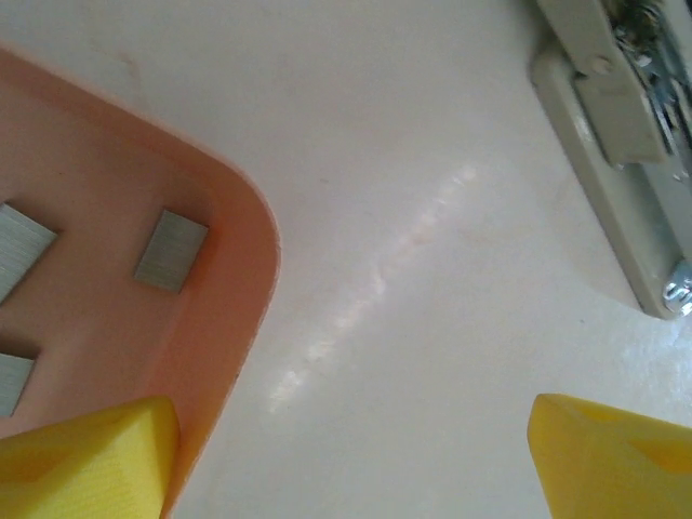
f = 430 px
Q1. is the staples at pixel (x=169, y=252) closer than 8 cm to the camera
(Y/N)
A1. N

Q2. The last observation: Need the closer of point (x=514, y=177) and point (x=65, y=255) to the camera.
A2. point (x=65, y=255)

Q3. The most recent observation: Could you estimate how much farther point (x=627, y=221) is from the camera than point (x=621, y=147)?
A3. 2.5 cm

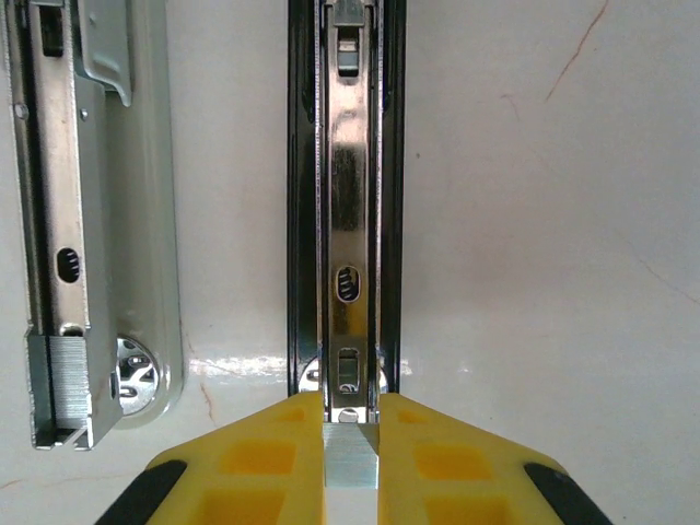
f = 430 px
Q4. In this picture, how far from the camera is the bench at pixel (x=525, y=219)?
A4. 13.3 cm

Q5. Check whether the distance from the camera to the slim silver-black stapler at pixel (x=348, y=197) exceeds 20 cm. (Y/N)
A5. N

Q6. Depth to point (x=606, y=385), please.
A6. 14.4 cm

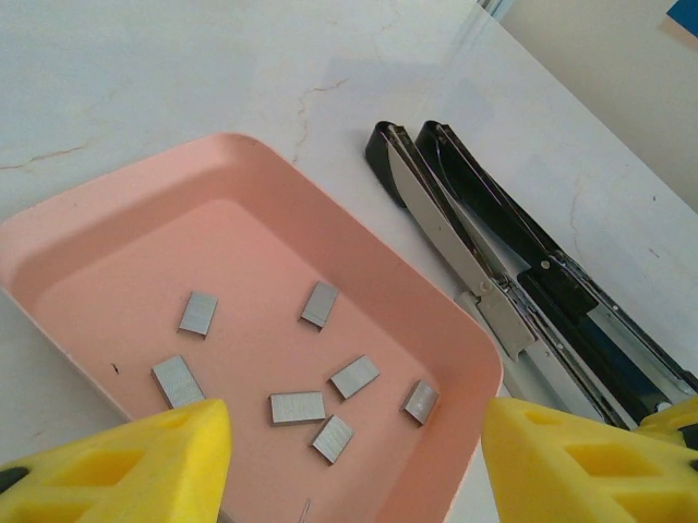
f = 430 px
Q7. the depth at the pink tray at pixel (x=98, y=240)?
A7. 18.5 cm

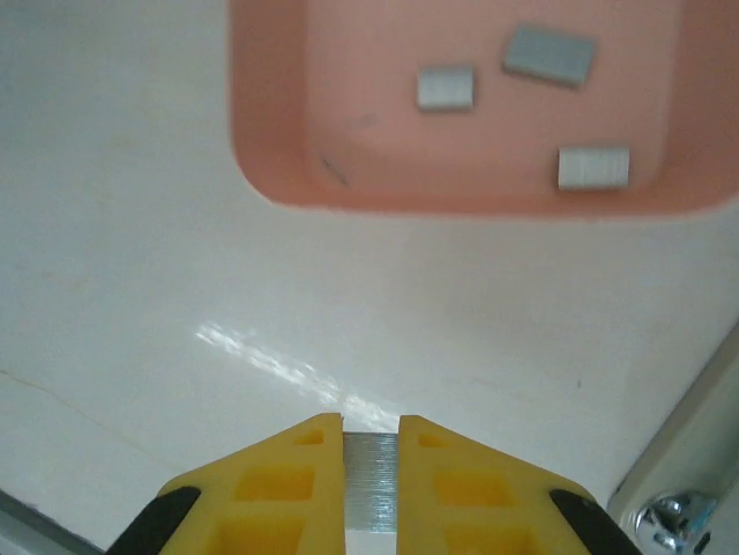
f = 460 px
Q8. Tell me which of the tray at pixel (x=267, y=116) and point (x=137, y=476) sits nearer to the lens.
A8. the tray at pixel (x=267, y=116)

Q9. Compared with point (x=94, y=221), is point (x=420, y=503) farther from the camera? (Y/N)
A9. N

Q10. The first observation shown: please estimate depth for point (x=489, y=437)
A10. 18.9 cm

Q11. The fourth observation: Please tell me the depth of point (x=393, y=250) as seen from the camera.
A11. 15.9 cm

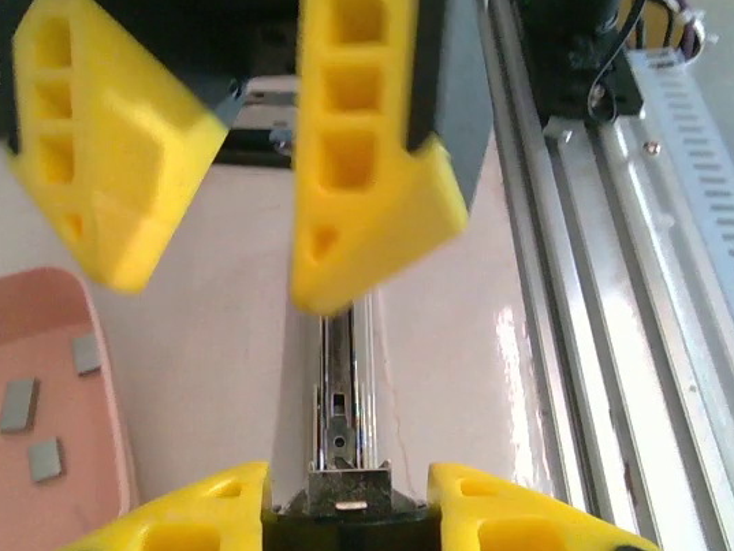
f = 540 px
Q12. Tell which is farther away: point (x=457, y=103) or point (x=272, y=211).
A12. point (x=272, y=211)

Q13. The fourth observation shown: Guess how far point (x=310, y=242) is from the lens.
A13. 16.4 cm

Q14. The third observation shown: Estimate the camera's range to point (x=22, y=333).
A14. 16.6 cm

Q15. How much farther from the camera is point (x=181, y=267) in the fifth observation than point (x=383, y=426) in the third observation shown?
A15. 9.0 cm

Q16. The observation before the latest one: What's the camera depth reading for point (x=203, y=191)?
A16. 17.1 cm

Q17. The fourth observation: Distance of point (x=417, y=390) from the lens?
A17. 16.3 cm

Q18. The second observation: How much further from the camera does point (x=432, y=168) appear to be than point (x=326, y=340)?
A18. 3.0 cm

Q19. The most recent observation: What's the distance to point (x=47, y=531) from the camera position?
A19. 21.8 cm

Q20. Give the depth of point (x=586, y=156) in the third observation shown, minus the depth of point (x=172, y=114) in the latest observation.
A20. 36.2 cm

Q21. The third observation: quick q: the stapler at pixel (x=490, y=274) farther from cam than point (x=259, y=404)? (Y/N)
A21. Y

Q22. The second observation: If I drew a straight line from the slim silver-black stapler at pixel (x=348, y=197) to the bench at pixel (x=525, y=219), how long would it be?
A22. 6.6 cm

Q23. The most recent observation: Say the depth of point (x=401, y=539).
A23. 7.0 cm

